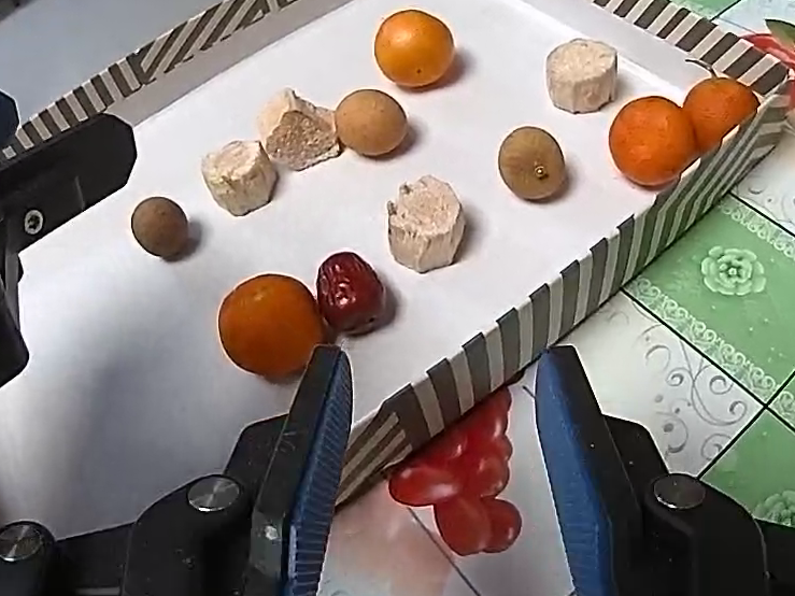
To end up at the orange located at (268, 321), should the tan round fruit located at (531, 160) be nudged left or right?
1) right
2) left
2

Using the tan round fruit located at (531, 160) as the origin, is the red date located at (352, 297) up or down along the image's vertical axis?
1) down
2) up
1

Is the orange located at (268, 321) narrow enough to fit in the gripper, which opens to 0.045m?
1) Yes
2) No
1

In the image, to move the tan round fruit located at (531, 160) to the orange located at (268, 321), is the direction down or up?
1) up
2) down
2

To end up at the red date located at (352, 297), should the tan round fruit located at (531, 160) be nudged left or right?
1) left
2) right
1

Is the red date located at (352, 297) more than 0.043m wide from edge to edge?
1) No
2) Yes
1

